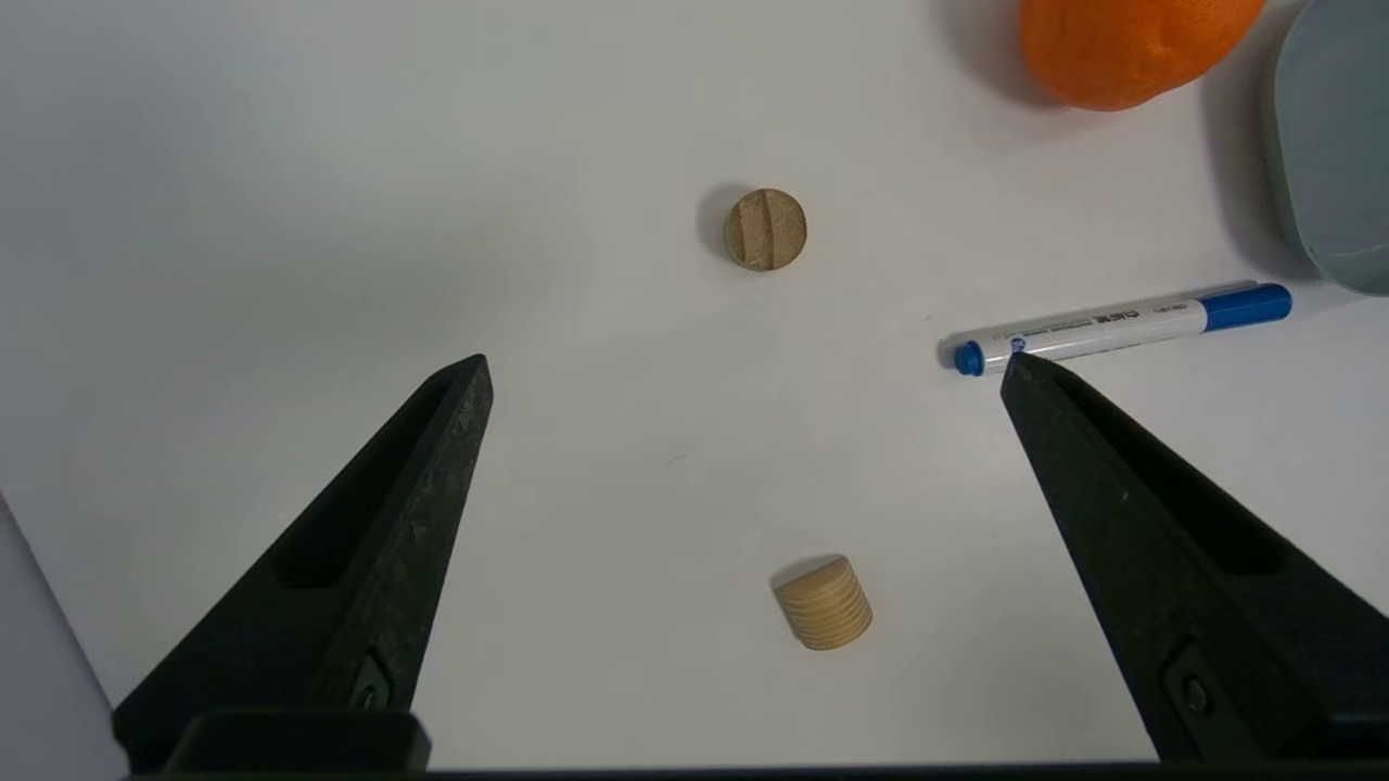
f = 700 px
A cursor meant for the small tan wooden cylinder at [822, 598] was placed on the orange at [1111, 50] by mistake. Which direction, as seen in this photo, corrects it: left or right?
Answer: left
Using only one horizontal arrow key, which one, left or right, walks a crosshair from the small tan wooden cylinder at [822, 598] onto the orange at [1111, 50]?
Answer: right
